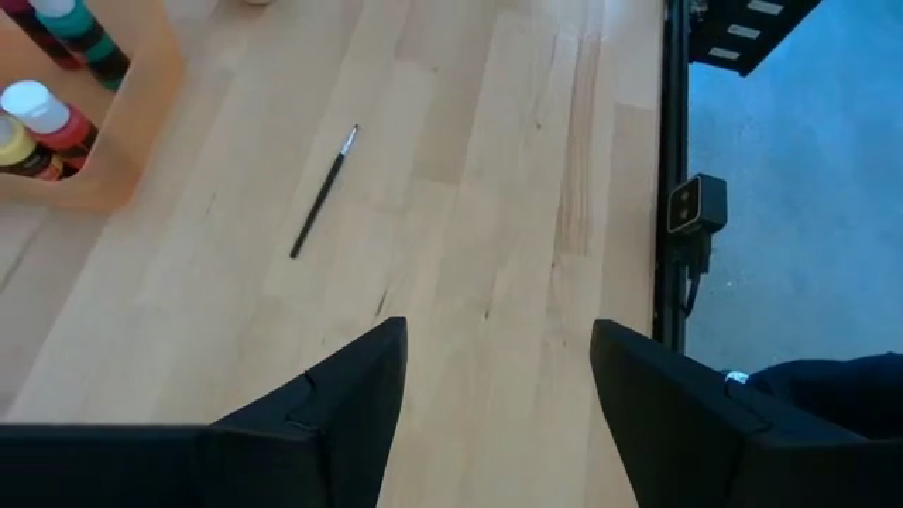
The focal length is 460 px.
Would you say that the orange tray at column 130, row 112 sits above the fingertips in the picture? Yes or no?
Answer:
Yes
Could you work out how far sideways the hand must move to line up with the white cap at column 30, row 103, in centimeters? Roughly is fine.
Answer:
29 cm left
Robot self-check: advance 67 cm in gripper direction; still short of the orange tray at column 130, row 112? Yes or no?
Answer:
No
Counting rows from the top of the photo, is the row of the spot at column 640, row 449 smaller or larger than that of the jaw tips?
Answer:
Larger
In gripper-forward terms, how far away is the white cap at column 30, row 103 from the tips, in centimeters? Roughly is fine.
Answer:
21 cm
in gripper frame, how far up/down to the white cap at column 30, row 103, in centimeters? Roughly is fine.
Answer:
5 cm up
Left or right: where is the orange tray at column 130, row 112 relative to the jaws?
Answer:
Left
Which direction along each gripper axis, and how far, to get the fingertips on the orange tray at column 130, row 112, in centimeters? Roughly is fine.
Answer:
27 cm left; 4 cm up; 28 cm forward
